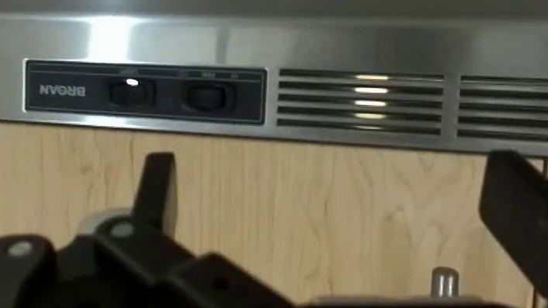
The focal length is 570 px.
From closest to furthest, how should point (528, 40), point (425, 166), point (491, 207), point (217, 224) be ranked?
point (491, 207)
point (528, 40)
point (425, 166)
point (217, 224)

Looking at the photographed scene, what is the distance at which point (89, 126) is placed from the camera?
32.6 centimetres

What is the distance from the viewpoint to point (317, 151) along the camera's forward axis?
0.305 m

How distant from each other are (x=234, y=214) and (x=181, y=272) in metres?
0.224

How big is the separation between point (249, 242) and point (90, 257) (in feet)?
0.687

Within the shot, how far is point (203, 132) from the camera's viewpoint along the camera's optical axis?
31.3 cm

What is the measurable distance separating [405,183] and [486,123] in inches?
1.91

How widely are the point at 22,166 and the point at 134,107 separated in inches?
3.30

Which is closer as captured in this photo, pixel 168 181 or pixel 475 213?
pixel 168 181

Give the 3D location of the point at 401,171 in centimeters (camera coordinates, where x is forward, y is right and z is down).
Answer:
(29.9, 6.4, 0.9)

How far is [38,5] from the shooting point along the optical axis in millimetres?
311

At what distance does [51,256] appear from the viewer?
10.4 cm

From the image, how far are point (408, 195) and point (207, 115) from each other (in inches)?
4.43

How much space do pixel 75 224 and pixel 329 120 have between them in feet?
0.535

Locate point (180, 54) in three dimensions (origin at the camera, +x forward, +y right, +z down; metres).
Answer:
(0.308, -0.052, -0.055)

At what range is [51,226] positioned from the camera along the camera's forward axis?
340mm

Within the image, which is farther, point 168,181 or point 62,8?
point 62,8

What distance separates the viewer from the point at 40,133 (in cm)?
33.3

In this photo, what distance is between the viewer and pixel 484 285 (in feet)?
0.982

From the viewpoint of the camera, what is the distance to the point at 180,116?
1.029 ft

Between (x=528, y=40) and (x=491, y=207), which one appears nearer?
(x=491, y=207)

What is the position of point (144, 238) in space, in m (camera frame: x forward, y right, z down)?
(0.112, -0.025, 0.016)

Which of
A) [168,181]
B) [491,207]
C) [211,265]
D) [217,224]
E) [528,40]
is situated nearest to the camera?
[211,265]
